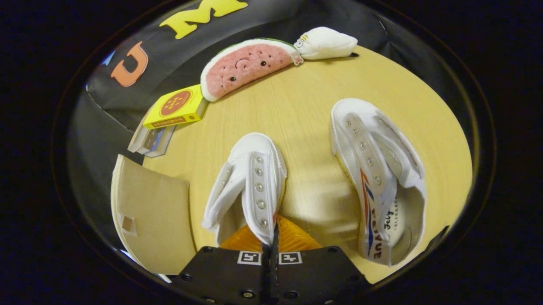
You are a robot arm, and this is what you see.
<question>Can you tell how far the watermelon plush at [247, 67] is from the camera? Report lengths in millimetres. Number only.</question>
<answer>284</answer>
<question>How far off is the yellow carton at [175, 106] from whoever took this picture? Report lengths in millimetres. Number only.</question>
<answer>343</answer>
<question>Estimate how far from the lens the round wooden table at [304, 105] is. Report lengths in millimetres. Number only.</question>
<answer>241</answer>
